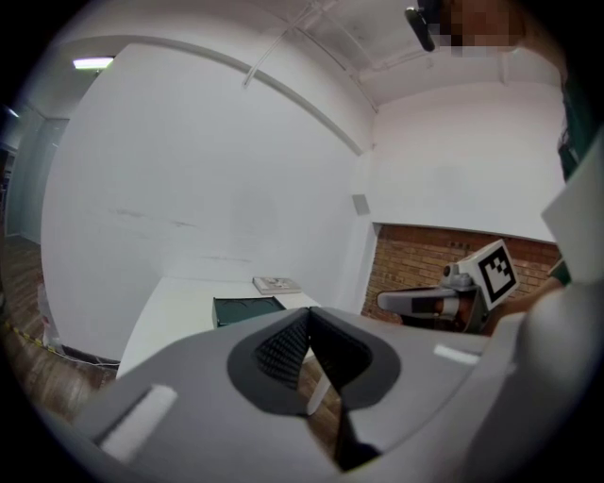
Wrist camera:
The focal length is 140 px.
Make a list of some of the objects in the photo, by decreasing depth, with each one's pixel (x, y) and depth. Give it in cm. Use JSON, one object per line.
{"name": "white book", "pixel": [265, 286], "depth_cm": 74.7}
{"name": "dark green box", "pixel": [226, 311], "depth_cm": 37.8}

